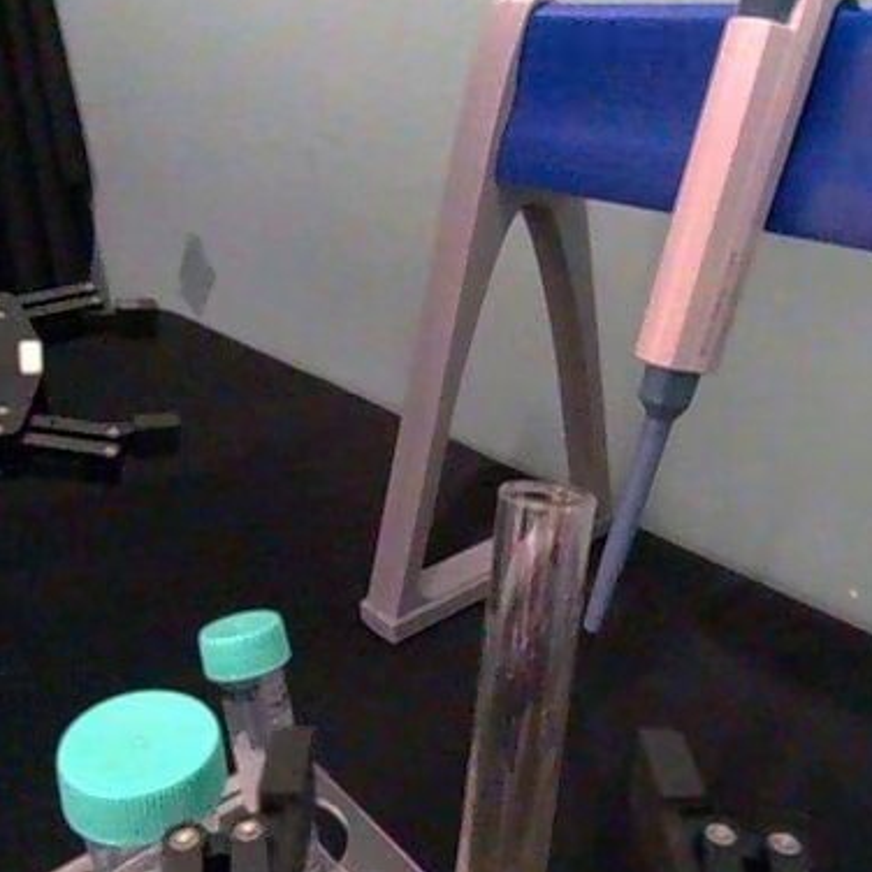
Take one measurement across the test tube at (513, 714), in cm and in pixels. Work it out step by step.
Physical size ≈ 1.6 cm
Edges: (476, 710), (564, 720)
Apparent size = √((564 − 476)² + (720 − 710)²) = 89 px
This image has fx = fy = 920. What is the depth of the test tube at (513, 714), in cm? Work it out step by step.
Distance from the camera = focal length × physical size ÷ apparent size = 920 × 1.6 ÷ 89 = 16.5 cm
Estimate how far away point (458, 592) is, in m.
0.443
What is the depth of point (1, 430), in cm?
34.2
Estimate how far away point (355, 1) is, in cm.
56.9
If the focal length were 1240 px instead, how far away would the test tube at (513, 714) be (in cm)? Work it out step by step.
Distance from the camera = focal length × physical size ÷ apparent size = 1240 × 1.6 ÷ 89 = 22.3 cm
